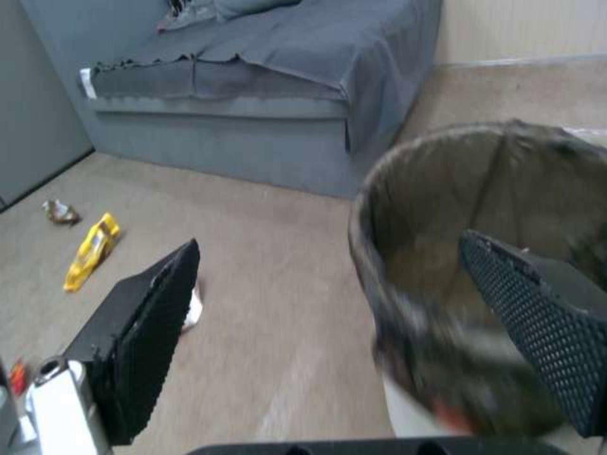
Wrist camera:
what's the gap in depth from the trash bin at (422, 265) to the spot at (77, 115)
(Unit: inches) I'd say 38.0 inches.
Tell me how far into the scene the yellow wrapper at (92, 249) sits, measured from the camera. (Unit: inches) 31.6 inches or so.
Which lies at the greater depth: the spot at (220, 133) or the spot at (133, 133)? The farther one is the spot at (133, 133).
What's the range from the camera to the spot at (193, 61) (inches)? Roughly 31.4 inches from the viewpoint.
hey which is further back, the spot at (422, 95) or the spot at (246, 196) The spot at (422, 95) is further.
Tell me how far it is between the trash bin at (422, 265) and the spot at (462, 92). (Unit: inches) 33.0 inches or so.
